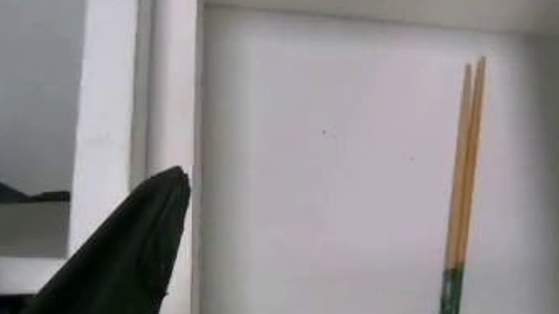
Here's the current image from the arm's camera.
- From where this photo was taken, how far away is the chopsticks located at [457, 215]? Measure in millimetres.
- approx. 360 millimetres
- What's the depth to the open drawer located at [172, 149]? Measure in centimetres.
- approx. 22.4 centimetres
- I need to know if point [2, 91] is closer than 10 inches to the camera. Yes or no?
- no
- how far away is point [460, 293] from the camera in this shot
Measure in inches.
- approx. 13.5 inches
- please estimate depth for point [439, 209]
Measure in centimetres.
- approx. 36.2 centimetres
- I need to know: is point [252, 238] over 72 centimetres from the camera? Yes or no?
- no
